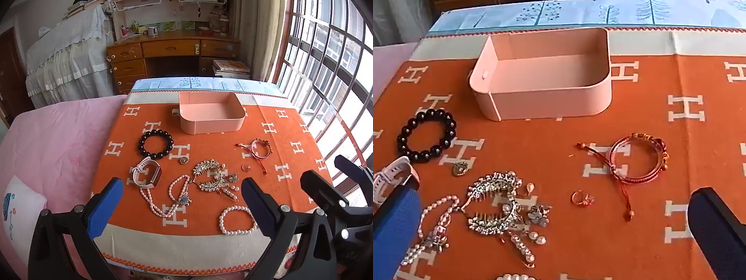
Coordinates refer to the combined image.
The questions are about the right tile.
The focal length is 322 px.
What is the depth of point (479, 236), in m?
0.296
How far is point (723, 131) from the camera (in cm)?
33.7
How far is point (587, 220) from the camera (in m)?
0.293
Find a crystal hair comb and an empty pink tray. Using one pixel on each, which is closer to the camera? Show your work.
Crystal hair comb: at (495, 202), depth ≈ 32.3 cm
Empty pink tray: at (593, 96), depth ≈ 36.9 cm
Comparison: 32.3 < 36.9
Answer: crystal hair comb
